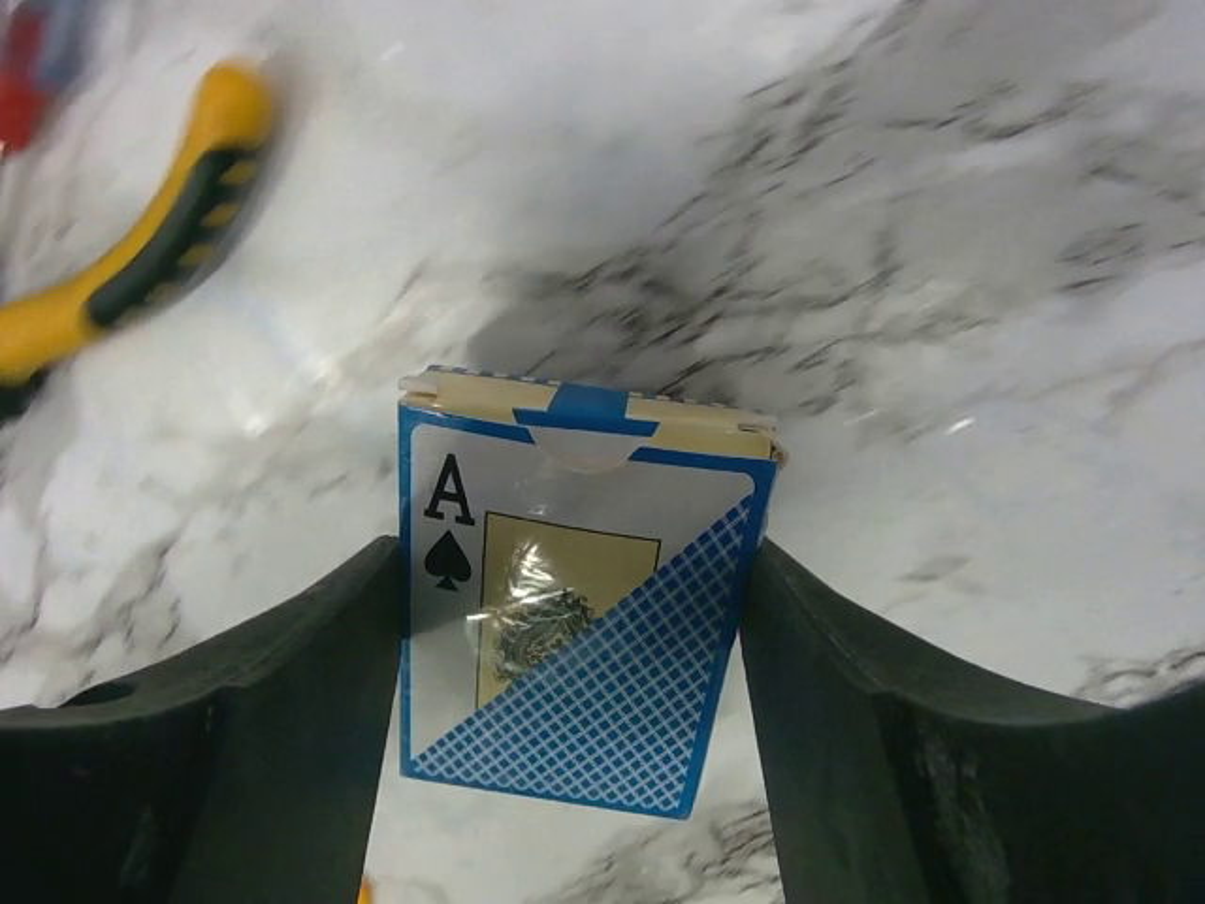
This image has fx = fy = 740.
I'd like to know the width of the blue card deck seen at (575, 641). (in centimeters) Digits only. 6.1
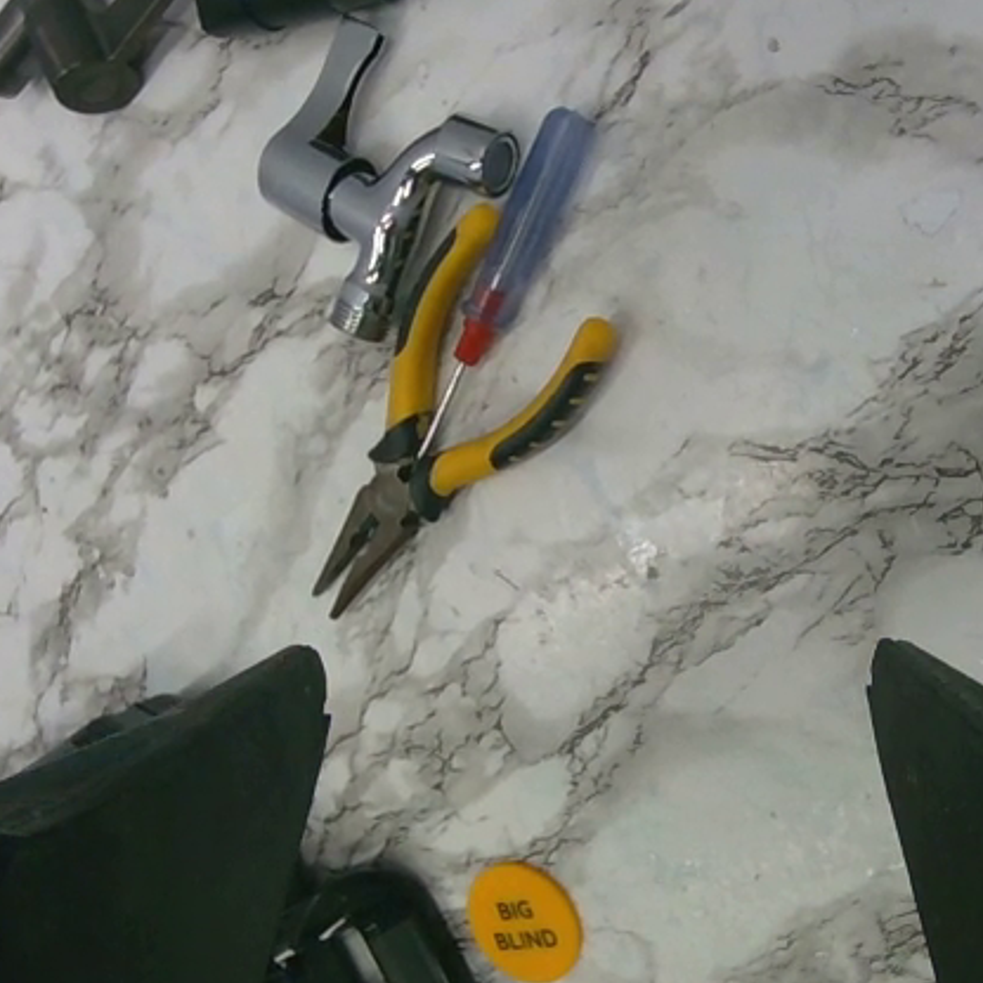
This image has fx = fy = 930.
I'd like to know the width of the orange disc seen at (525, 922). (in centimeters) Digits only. 4.9
